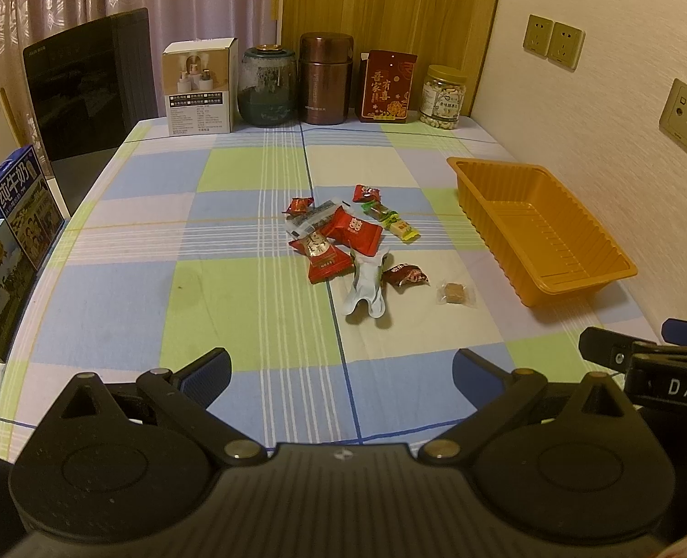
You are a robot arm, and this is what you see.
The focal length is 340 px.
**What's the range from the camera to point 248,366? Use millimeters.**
About 296 mm.

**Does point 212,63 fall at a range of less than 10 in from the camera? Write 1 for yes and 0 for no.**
0

